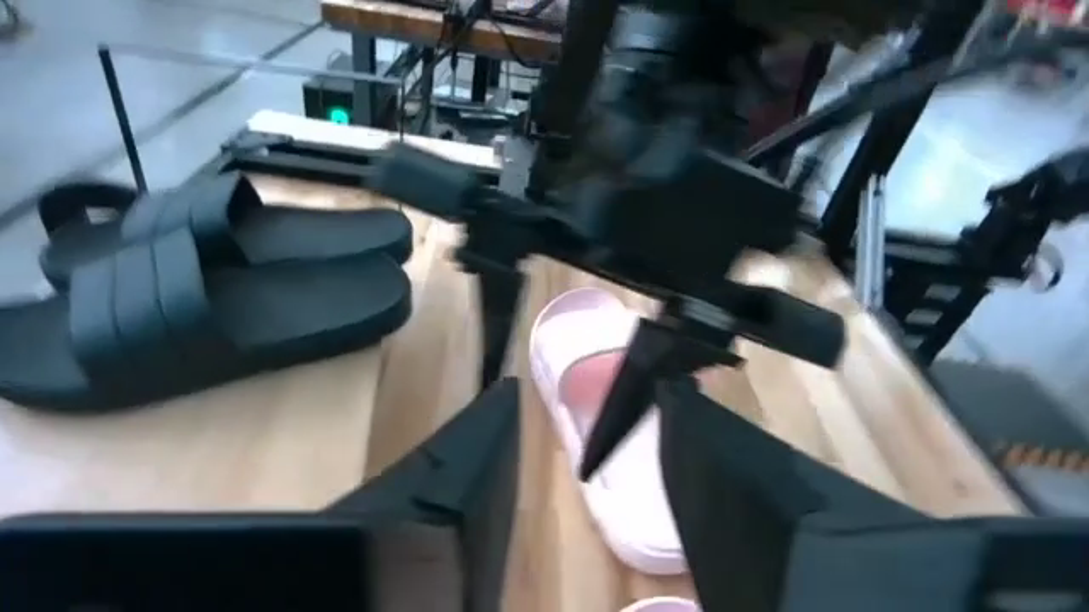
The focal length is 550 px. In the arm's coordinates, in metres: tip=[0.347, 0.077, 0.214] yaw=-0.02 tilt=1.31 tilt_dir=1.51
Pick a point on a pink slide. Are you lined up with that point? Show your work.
Pink slide: pixel (584, 328)
Where the gripper would land, going straight down: below the picture
Error right in the picture ≈ 0.045 m
Error up in the picture ≈ 0.257 m
Picture right, in the arm's axes = (cos(yaw), sin(yaw)) = (cos(-0.02), sin(-0.02)) = (1.000, -0.020)
Picture up, in the arm's axes = (-sin(yaw), cos(yaw)) = (0.020, 1.000)
Move = error right × picture right + error up × picture up = 0.045 × (1.000, -0.020) + 0.257 × (0.020, 1.000) = (0.050, 0.256) m
New position = tip + move = (0.347, 0.077) + (0.050, 0.256) = (0.397, 0.333) m
Distance to move = √(0.050² + 0.256²) = 0.261 m
Lined up (within 0.02 m)? 0.261 ≥ 0.02, so no
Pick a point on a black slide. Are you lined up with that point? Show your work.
Black slide: pixel (176, 320)
Where the gripper would land, going straight down: below the picture
Error right in the picture ≈ -0.201 m
Error up in the picture ≈ 0.171 m
Picture right, in the arm's axes = (cos(yaw), sin(yaw)) = (cos(-0.02), sin(-0.02)) = (1.000, -0.020)
Picture up, in the arm's axes = (-sin(yaw), cos(yaw)) = (0.020, 1.000)
Move = error right × picture right + error up × picture up = -0.201 × (1.000, -0.020) + 0.171 × (0.020, 1.000) = (-0.198, 0.175) m
New position = tip + move = (0.347, 0.077) + (-0.198, 0.175) = (0.149, 0.252) m
Distance to move = √((-0.198)² + 0.175²) = 0.264 m
Lined up (within 0.02 m)? 0.264 ≥ 0.02, so no
